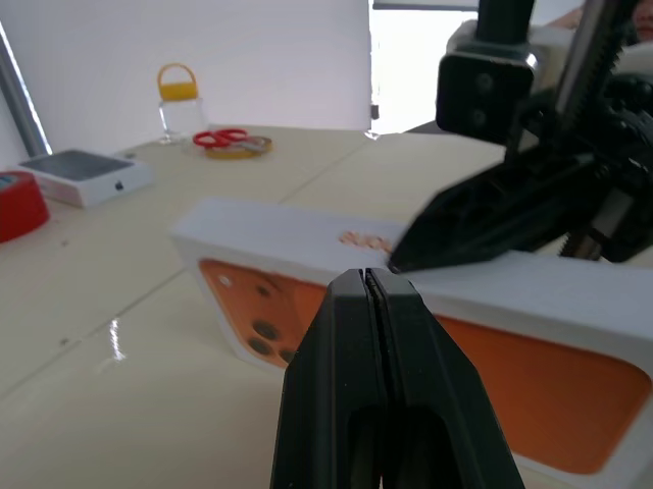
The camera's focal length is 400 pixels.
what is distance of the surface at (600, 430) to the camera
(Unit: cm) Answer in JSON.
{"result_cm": 12.1}

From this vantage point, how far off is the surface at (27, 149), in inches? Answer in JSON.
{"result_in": 30.9}

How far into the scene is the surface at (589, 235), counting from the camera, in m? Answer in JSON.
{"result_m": 0.137}

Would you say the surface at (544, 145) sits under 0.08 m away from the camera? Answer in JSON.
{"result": false}

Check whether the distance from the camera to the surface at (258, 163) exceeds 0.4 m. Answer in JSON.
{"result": true}

